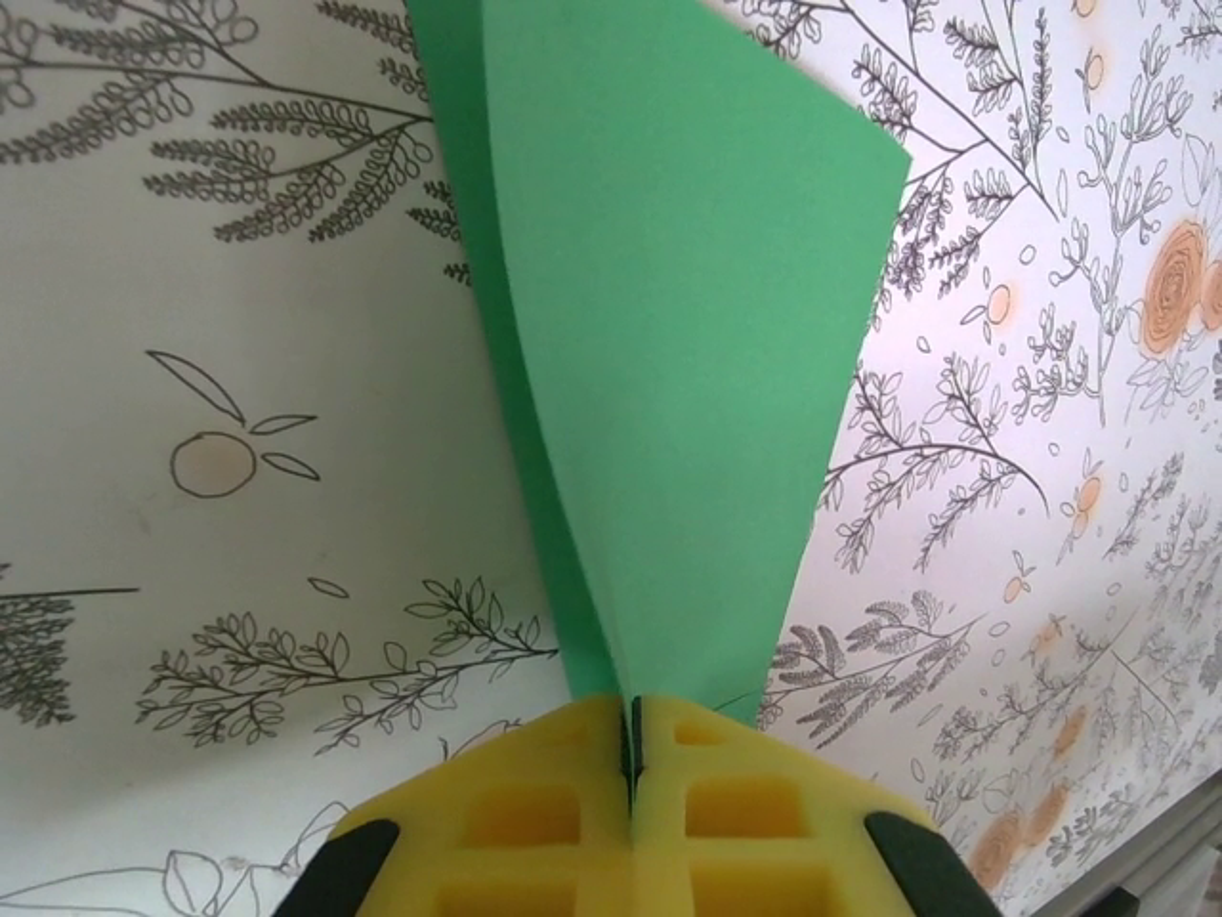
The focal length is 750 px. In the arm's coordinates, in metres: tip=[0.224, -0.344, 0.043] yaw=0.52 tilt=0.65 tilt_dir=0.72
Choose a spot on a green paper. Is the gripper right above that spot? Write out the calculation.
Green paper: pixel (697, 201)
Going straight down, the gripper lands at: (521, 636)
Gap right in the picture: about 0.033 m
Gap up in the picture: about 0.063 m
Picture right, in the arm's axes = (cos(yaw), sin(yaw)) = (cos(0.52), sin(0.52)) = (0.868, 0.497)
Picture up, in the arm's axes = (-sin(yaw), cos(yaw)) = (-0.497, 0.868)
Move = gap right * picture right + gap up * picture up = 0.033 * (0.868, 0.497) + 0.063 * (-0.497, 0.868) = (-0.003, 0.071) m
Goal = tip + move = (0.224, -0.344) + (-0.003, 0.071) = (0.221, -0.273) m
Distance to move = sqrt((-0.003)^2 + 0.071^2) = 0.071 m
Lined up (within 0.02 m)? 0.071 >= 0.02, so no
